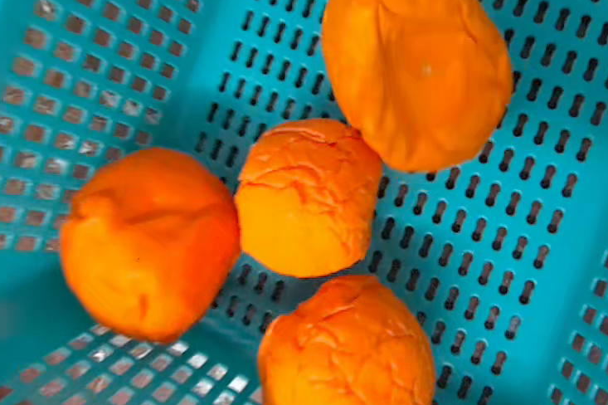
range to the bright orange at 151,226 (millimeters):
207
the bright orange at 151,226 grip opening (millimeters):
64
